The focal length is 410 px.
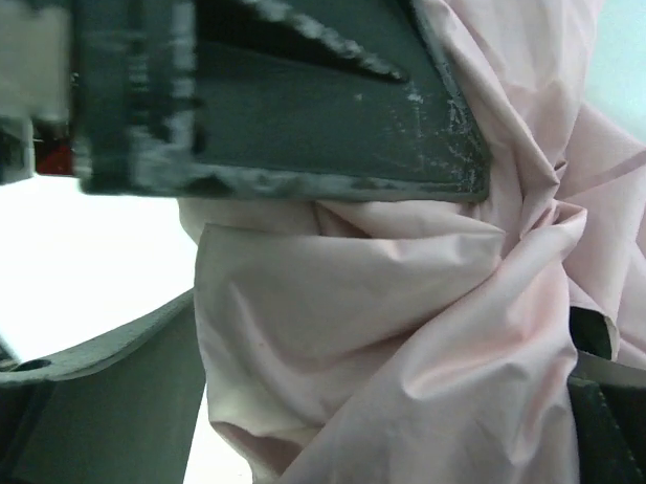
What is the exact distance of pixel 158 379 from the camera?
3.80 inches

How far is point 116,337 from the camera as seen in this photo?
0.09 m

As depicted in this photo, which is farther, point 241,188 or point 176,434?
point 176,434

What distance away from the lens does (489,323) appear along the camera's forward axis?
78mm

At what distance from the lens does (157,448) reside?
0.315ft

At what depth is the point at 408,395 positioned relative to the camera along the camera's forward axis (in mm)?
69

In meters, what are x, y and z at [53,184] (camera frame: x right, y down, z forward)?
(-0.127, -0.027, 0.191)

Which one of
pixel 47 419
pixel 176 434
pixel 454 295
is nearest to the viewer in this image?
pixel 47 419

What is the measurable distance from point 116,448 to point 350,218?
6.3 cm

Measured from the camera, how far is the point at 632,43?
0.468ft

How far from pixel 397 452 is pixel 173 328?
0.07 m

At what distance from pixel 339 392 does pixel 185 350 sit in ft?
0.17

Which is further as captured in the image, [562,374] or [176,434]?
[176,434]

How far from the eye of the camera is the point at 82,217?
0.19 meters

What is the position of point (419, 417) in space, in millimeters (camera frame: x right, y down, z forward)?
(16, 30, 68)

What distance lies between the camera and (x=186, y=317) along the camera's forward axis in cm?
11.5

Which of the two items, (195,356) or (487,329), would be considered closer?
(487,329)

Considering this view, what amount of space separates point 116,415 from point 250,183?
0.05 meters

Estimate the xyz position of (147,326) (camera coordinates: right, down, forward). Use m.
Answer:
(-0.044, 0.021, 0.100)

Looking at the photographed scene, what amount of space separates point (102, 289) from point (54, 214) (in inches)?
1.65

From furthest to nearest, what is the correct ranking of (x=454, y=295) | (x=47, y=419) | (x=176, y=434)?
1. (x=176, y=434)
2. (x=454, y=295)
3. (x=47, y=419)

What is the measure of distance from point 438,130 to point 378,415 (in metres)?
0.06

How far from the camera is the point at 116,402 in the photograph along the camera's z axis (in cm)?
7.7
